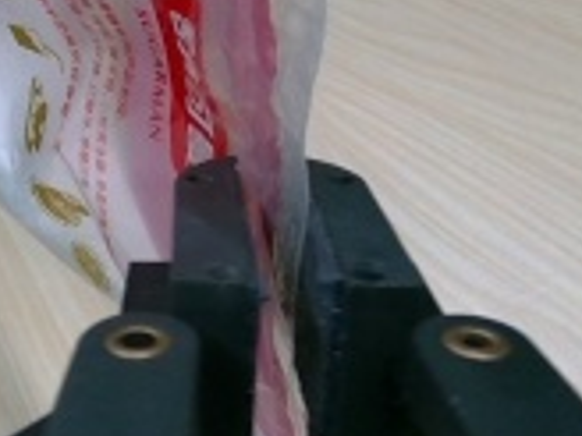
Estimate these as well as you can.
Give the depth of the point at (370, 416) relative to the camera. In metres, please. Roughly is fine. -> approximately 0.08 m
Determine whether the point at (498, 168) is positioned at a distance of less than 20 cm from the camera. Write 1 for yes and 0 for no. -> 0
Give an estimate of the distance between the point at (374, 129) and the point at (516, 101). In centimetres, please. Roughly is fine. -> approximately 7 cm
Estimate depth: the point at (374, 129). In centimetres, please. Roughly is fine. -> approximately 40 cm
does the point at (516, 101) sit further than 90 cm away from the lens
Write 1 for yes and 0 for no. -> 0
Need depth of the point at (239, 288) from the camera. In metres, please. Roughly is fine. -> approximately 0.08 m
